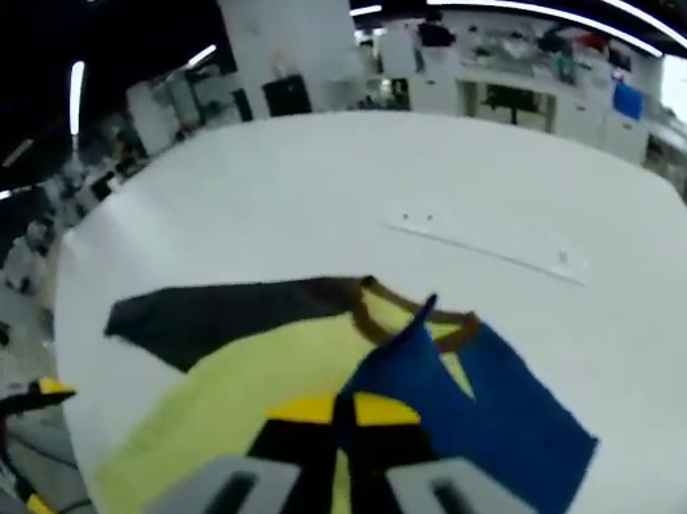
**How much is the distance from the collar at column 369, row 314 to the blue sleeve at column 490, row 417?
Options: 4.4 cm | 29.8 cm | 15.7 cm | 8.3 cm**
15.7 cm

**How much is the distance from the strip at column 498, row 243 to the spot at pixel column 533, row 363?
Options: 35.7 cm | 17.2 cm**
17.2 cm

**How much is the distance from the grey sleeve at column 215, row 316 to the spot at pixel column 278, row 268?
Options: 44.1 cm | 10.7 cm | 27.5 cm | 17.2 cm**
10.7 cm

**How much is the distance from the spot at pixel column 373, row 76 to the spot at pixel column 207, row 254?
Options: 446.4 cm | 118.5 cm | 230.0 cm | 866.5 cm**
230.0 cm

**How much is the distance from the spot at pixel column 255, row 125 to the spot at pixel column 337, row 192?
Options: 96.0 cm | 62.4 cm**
96.0 cm

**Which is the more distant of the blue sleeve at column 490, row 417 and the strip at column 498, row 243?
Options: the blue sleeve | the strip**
the strip

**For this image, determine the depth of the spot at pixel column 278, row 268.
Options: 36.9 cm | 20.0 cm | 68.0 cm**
36.9 cm

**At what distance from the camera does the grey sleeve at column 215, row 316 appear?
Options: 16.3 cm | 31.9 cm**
31.9 cm

